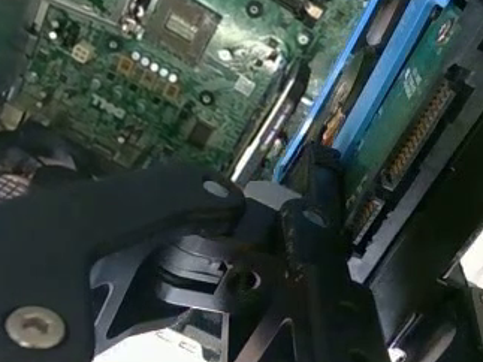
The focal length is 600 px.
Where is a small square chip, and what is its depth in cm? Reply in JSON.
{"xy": [181, 24], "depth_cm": 41.1}
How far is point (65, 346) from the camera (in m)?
0.07
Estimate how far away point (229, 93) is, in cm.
43.8
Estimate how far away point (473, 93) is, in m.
0.11
